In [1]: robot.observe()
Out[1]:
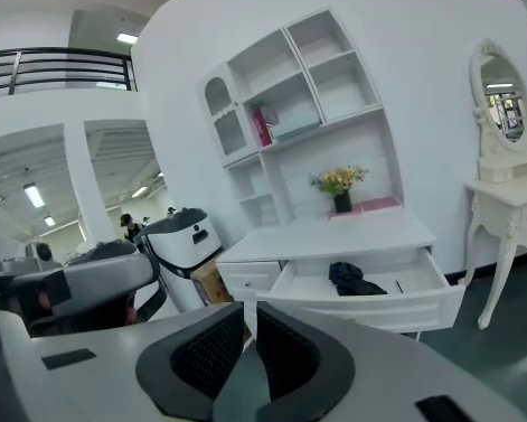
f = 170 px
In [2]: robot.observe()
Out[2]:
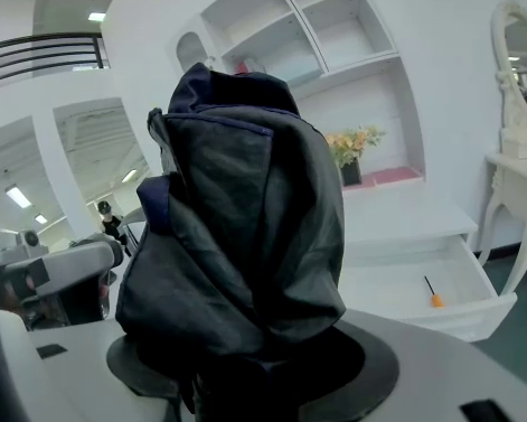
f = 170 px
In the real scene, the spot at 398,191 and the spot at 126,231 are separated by 60.9 inches, point to point.
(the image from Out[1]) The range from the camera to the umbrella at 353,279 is 20.3 inches.
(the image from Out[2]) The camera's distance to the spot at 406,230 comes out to 15.2 inches.
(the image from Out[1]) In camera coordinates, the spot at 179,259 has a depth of 43.1 inches.
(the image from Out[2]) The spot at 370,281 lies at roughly 17.1 inches from the camera.
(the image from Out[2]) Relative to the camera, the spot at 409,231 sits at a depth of 14.8 inches.
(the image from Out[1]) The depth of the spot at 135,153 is 97.6 inches.
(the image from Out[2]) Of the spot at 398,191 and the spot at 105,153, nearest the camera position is the spot at 398,191.
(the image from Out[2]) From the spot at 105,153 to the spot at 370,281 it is 161.7 inches.
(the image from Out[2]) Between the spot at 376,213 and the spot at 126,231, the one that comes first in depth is the spot at 376,213.
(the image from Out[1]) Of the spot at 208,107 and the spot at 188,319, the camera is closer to the spot at 188,319.
